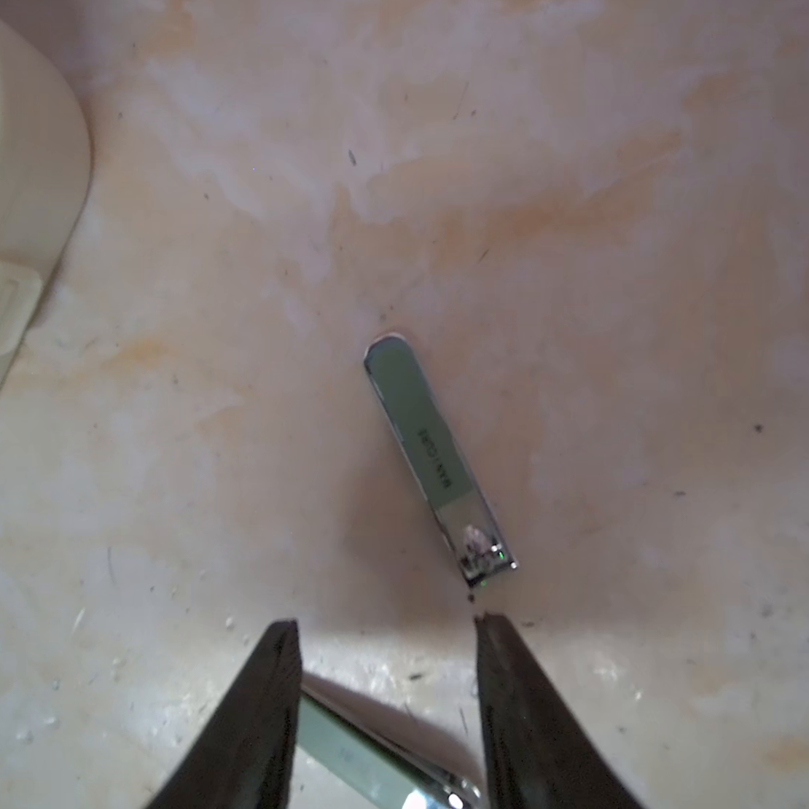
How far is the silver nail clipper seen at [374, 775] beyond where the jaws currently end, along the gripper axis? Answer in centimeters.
0.6 centimeters
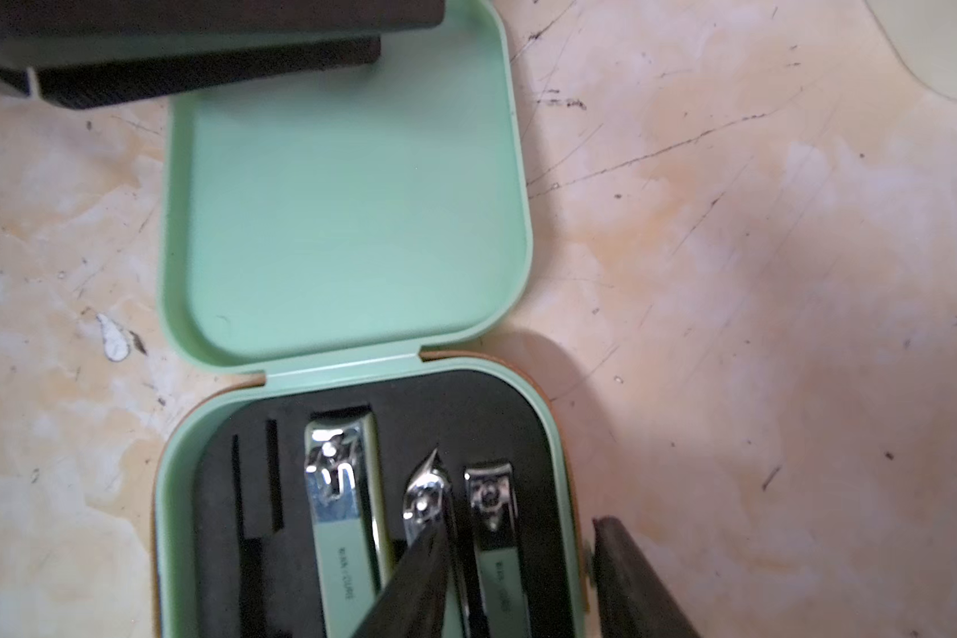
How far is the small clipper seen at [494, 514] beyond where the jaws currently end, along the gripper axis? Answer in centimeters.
0.9 centimeters
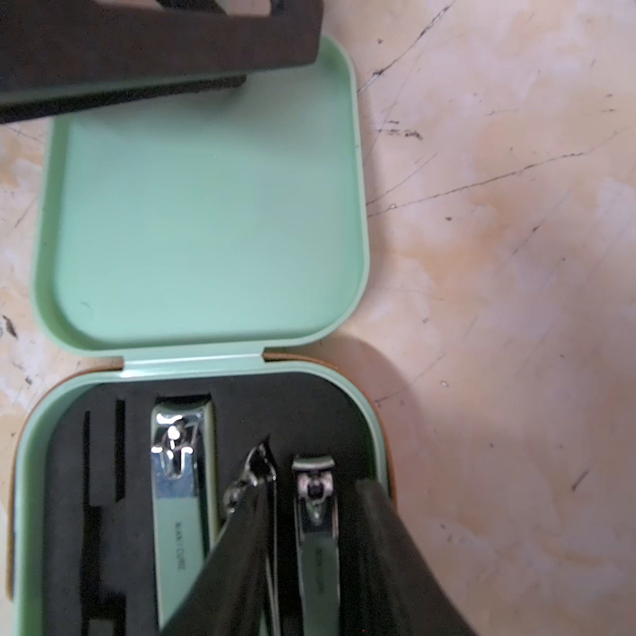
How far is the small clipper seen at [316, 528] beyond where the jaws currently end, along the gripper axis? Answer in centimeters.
0.6 centimeters
